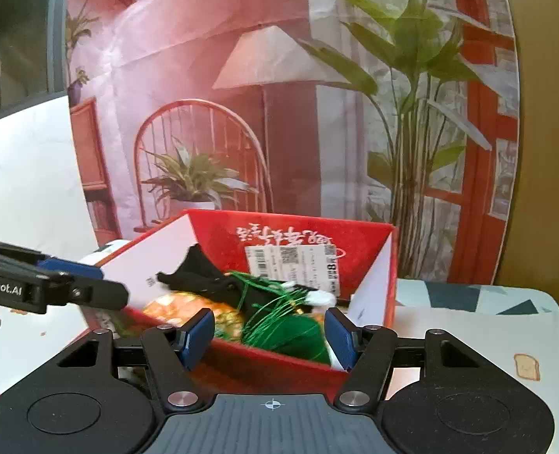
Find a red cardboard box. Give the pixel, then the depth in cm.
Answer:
(373,245), 35.0 cm

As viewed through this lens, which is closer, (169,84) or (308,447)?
(308,447)

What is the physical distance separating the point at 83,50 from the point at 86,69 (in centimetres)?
7.8

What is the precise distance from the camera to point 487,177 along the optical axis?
1.442 ft

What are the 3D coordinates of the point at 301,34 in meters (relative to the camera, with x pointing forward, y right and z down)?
(0.475, 0.045, -0.374)

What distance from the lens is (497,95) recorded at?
1.233 ft

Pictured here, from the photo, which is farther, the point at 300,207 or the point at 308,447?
the point at 300,207

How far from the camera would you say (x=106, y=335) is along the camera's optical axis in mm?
77

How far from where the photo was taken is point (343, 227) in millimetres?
357

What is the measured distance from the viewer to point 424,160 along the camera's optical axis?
0.485 metres

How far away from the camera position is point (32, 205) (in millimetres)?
908

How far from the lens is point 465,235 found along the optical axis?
0.494 m

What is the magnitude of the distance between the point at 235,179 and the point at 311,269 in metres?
0.344

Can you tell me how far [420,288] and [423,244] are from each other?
5.33 inches

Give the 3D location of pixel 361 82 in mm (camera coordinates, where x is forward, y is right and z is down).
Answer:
(477, 152, -269)

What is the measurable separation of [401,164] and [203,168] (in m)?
0.446

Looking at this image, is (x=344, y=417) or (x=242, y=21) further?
(x=242, y=21)

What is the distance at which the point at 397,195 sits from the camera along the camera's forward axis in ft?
1.753

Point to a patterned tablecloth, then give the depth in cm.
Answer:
[498, 323], 31.9 cm
